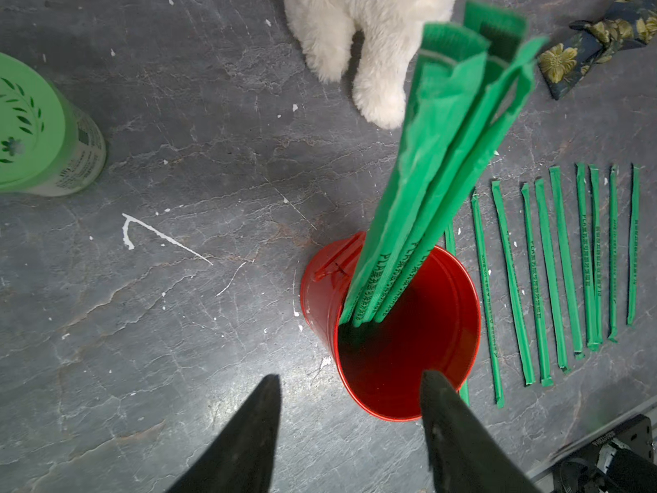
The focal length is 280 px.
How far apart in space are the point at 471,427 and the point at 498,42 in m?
0.083

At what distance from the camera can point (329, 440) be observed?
0.849ft

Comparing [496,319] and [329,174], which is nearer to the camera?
[329,174]

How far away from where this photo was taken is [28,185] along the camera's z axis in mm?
161

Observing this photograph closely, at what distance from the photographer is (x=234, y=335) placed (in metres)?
0.235

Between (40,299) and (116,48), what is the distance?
17.2 centimetres

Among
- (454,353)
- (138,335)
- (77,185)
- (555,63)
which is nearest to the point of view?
(454,353)

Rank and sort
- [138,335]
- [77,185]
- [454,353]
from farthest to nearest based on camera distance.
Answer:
[138,335] → [77,185] → [454,353]

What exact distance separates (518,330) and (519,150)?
202 mm

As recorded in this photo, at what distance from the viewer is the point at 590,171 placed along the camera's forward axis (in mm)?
346

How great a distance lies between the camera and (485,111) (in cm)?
6.0

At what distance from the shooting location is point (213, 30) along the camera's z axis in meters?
0.224

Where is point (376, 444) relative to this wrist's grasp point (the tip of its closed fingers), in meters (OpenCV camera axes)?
(0.039, 0.133, 0.175)

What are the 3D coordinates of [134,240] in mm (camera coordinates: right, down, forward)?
(-141, -5, 216)

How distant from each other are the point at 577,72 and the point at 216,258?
0.462 metres

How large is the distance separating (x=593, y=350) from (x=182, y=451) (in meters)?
0.487

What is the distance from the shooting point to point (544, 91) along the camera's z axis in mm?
322

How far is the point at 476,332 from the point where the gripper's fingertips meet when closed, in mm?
104

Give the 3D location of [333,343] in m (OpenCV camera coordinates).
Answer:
(0.003, 0.045, 0.140)

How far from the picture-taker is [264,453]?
85mm

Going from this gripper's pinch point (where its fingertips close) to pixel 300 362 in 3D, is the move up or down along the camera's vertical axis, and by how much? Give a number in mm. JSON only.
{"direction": "down", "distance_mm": 48}

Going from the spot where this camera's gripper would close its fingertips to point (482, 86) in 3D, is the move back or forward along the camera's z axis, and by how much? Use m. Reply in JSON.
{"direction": "back", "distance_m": 0.040}

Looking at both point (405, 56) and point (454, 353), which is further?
point (405, 56)

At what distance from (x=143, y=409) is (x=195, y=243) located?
0.119 meters

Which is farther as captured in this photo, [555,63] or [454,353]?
[555,63]

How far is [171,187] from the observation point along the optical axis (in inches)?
8.69

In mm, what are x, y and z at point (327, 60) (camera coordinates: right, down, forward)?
(0, -147, 228)
